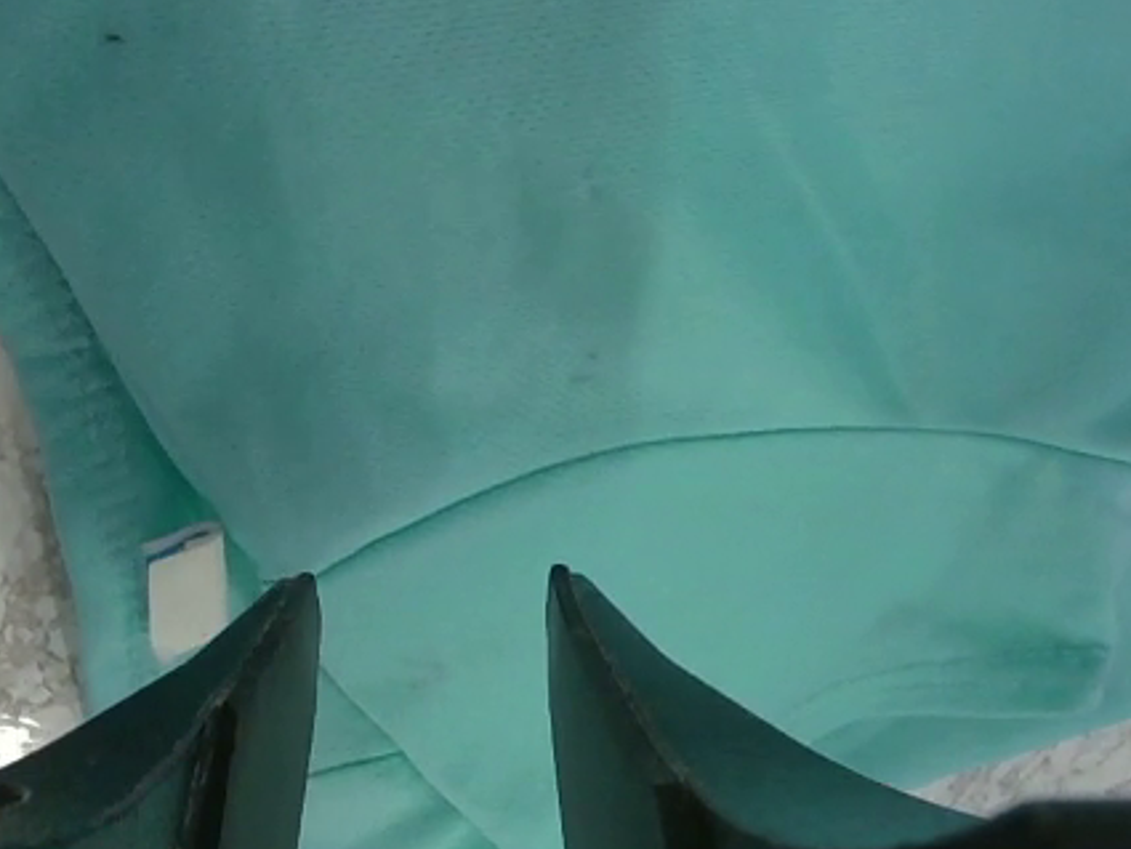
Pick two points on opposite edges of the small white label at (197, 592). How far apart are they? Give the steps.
Physical size: about 1.2 cm
Edges: (149, 597), (226, 590)
Apparent size = sqrt((226 - 149)^2 + (597 - 590)^2) = 77 px
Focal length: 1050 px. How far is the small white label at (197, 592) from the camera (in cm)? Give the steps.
Depth = focal length * physical size / apparent size = 1050 * 1.2 / 77 = 16.4 cm
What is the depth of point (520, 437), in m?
0.177
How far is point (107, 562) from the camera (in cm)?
16.5
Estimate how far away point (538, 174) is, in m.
0.155
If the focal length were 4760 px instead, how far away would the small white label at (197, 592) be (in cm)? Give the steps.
Depth = focal length * physical size / apparent size = 4760 * 1.2 / 77 = 74.2 cm
